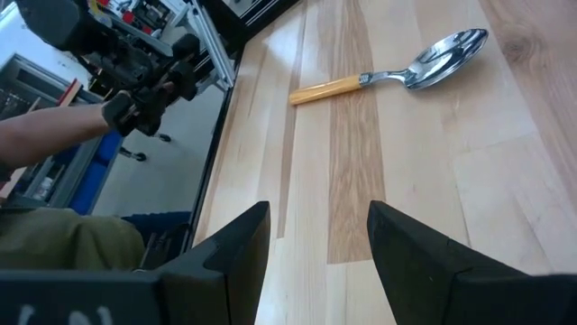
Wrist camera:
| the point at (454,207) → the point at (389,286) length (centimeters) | 9.6 |
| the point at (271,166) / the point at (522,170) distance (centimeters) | 20.0 |
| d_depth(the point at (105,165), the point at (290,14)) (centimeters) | 175.1 |
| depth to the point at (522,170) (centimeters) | 14.7 |
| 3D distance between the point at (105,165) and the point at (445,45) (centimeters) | 250.9 |
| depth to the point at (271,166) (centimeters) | 29.2 |
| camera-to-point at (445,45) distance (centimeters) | 19.3 |
